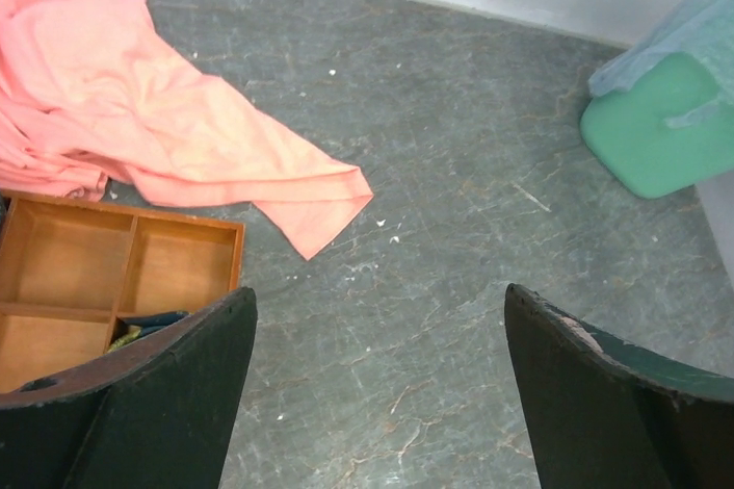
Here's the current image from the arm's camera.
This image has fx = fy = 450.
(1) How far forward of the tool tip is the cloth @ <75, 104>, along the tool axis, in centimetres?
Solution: The approach depth from the fingertips to the cloth @ <75, 104> is about 26.9 centimeters.
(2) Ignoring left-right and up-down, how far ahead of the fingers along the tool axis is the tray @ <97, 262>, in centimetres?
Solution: The approach-axis offset between the TCP and the tray @ <97, 262> is 15.3 centimeters.
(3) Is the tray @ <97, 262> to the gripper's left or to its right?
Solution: Relative to the end effector, the tray @ <97, 262> falls on the left.
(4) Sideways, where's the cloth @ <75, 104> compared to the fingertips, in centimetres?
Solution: The arm's lateral step to align the jaws with the cloth @ <75, 104> is 27.4 centimeters to the left.
